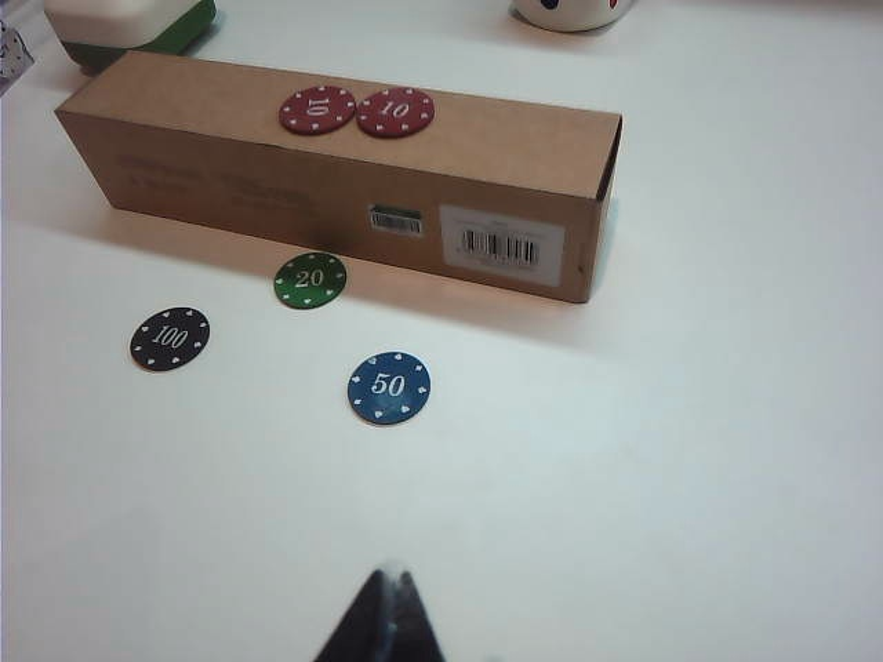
Q: Please report the distance between the lens and the box at pixel <491, 196>. I need it in mm. Use a full sentence.
A: The photo places the box at pixel <491, 196> at a depth of 280 mm.
Q: Forward gap along the approach axis between gripper tips and the green chip at pixel <311, 279>? I need it in mm. Use a full sentence.
A: In the pointing direction, the distance still to close between the jaws and the green chip at pixel <311, 279> is 236 mm.
Q: Left/right offset of the green chip at pixel <311, 279> with respect to the end effector? I need it in mm. Use a full sentence.
A: Measured left/right from the fingertips, the green chip at pixel <311, 279> sits 70 mm left.
Q: Which way is the box at pixel <491, 196>, left or right of the gripper jaws? Use a full sentence.
A: To grasp the box at pixel <491, 196>, the jaws have to slide right.
